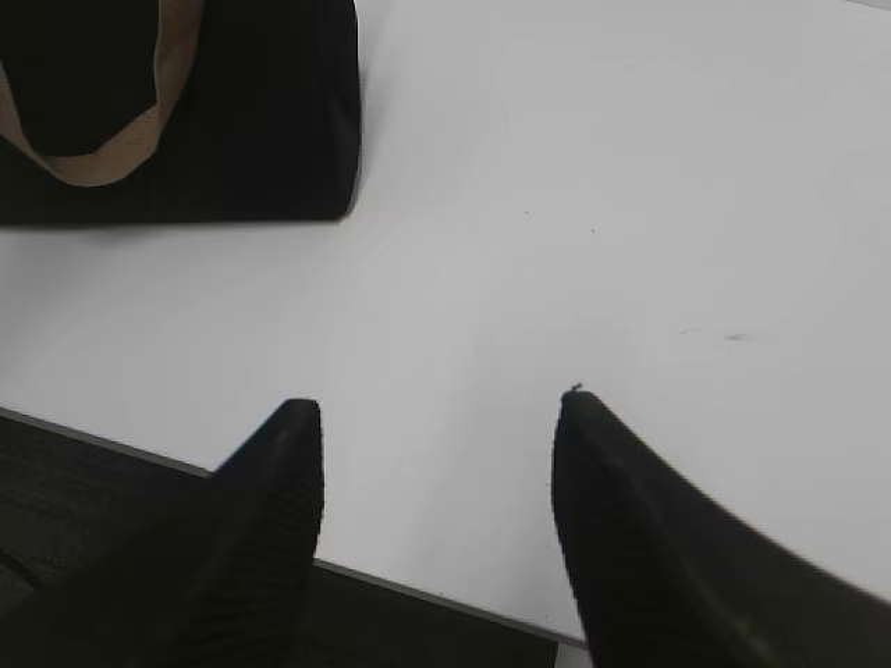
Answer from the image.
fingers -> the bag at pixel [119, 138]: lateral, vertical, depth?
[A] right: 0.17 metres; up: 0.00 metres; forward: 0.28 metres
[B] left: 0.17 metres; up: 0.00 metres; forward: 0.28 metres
[B]
